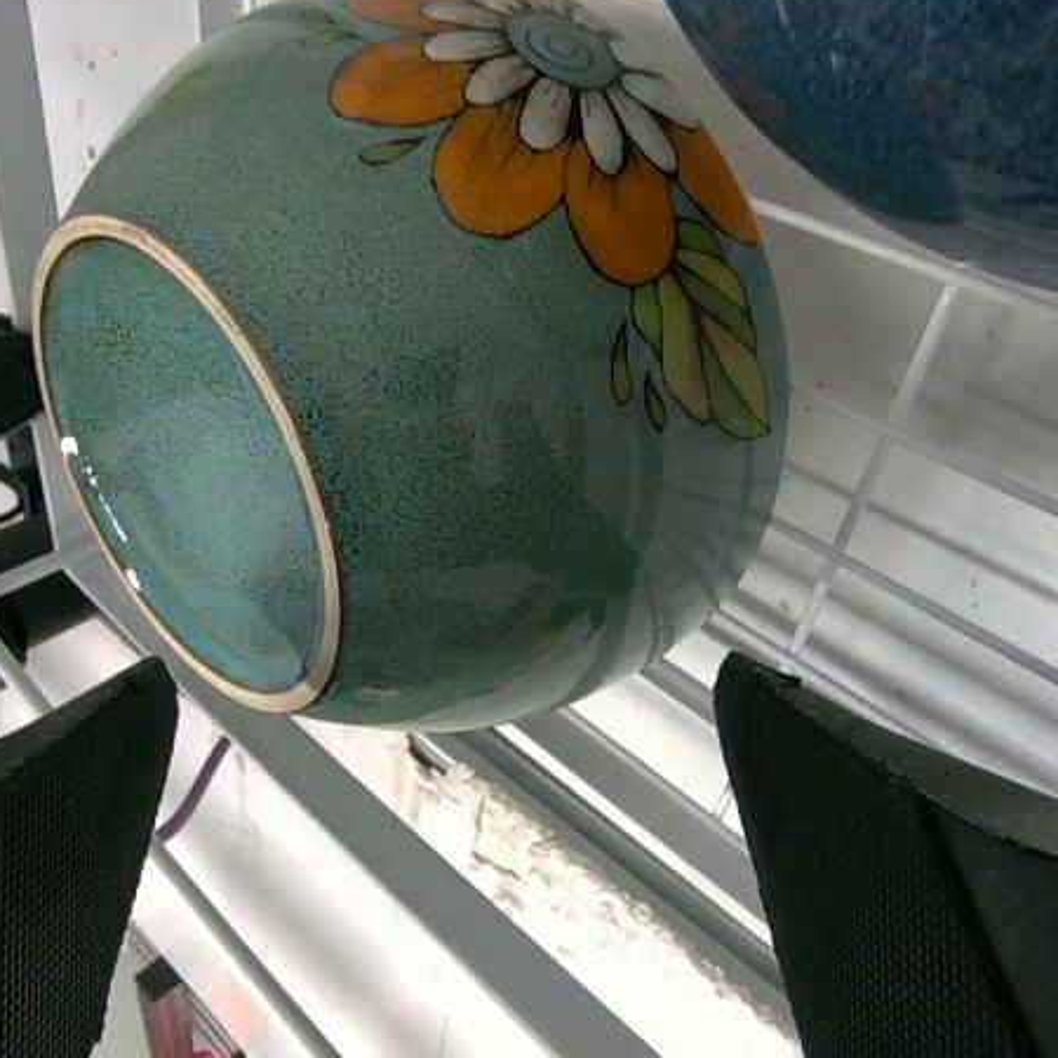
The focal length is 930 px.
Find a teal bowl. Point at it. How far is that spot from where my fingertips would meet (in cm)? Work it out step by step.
Where the fingertips would meet: pixel (447, 620), depth ~ 14.9 cm
Teal bowl: pixel (414, 330), depth ~ 12.3 cm
Forward = object depth - fingertip depth = 12.3 - 14.9 = -2.6 cm
Right of the fingertips ~ -0.4 cm
Down from the fingertips ~ -4.2 cm
Distance = sqrt(forward**2 + right**2 + down**2) = sqrt((-2.6)**2 + (-0.4)**2 + (-4.2)**2) = 5.0 cm
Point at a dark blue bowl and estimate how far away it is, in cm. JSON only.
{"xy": [955, 71], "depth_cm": 7.0}
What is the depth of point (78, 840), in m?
0.09
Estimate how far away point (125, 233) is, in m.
0.14
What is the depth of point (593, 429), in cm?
13.1
